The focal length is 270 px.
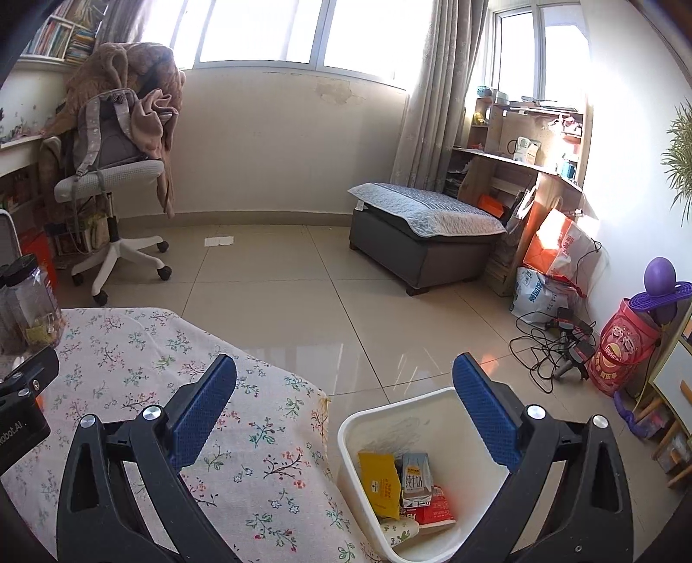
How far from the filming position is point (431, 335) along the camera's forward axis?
904mm

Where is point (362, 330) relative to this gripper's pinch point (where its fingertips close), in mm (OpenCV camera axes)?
(54, 121, 759)

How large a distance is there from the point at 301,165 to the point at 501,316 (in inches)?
56.96

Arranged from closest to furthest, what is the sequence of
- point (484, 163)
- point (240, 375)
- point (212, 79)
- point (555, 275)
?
point (240, 375) < point (555, 275) < point (212, 79) < point (484, 163)

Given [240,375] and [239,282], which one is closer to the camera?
[240,375]

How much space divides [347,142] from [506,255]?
46.92 inches

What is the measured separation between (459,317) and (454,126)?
4.128 ft

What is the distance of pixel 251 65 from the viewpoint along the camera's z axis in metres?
1.143

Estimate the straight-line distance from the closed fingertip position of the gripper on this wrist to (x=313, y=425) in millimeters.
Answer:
235

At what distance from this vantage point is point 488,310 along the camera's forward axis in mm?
1108

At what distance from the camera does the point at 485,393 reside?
0.078 meters

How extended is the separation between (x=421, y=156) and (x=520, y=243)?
0.802 meters

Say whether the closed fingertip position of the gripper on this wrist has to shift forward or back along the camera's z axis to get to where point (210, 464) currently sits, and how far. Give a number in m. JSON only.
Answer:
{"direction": "forward", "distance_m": 0.076}

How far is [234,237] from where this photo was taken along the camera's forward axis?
1.431 m

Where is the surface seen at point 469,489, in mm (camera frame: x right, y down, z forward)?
(207, 347, 313)

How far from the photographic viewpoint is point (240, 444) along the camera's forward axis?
235 mm

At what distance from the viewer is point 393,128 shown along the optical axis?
1591 mm

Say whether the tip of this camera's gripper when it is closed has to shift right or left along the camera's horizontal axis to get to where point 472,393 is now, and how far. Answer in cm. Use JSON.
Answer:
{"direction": "right", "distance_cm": 4.7}

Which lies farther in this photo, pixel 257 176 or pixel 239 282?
pixel 257 176

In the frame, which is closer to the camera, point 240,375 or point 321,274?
point 240,375

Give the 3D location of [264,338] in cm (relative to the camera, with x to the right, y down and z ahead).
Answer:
(-24.9, 17.0, 77.9)

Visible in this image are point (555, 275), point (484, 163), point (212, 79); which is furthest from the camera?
point (484, 163)

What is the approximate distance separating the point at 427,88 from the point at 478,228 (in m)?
0.940

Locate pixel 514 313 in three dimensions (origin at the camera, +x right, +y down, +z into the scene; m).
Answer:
(0.818, 0.146, 1.105)

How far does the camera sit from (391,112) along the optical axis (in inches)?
60.08

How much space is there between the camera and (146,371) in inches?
11.50

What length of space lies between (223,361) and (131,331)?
41.1 centimetres
